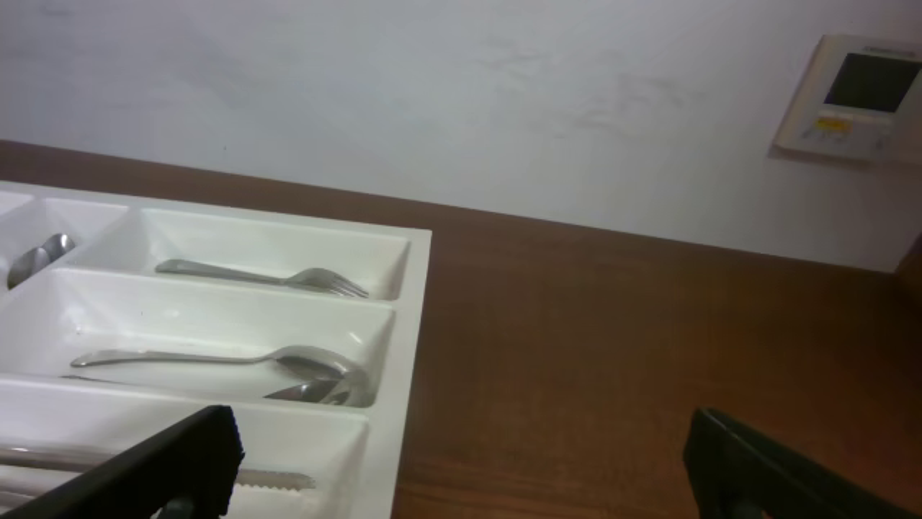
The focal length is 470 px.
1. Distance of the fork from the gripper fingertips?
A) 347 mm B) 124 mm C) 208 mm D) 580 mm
A) 347 mm
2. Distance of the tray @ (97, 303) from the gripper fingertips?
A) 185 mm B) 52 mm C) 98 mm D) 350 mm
D) 350 mm
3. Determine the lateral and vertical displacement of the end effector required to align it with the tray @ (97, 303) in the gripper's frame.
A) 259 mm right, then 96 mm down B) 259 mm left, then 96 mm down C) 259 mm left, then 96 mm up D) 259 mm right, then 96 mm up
B) 259 mm left, then 96 mm down
